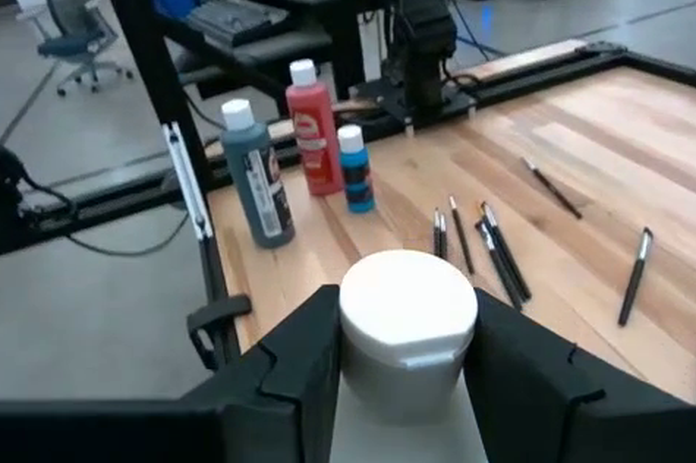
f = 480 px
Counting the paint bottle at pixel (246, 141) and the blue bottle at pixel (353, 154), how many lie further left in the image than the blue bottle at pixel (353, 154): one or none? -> One
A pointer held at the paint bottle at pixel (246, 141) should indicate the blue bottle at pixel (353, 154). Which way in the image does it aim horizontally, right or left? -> Right
